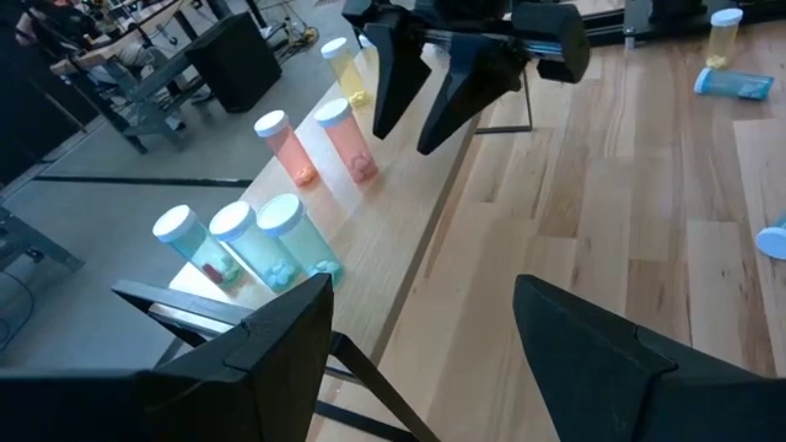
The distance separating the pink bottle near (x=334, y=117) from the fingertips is 20 centimetres.
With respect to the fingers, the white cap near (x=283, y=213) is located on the left.
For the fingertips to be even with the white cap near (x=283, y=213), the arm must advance 11 centimetres.
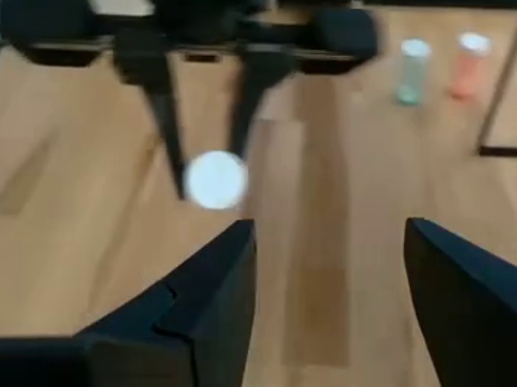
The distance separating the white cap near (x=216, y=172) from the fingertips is 9 centimetres.
